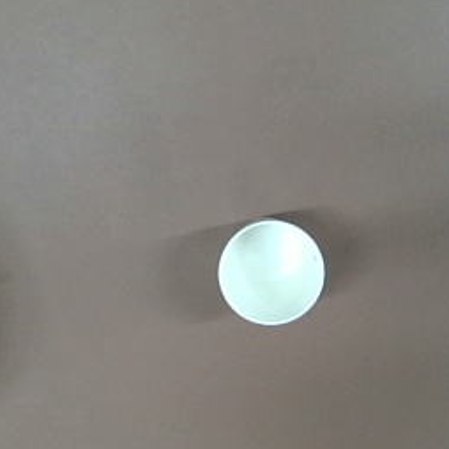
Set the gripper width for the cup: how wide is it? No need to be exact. 8 cm
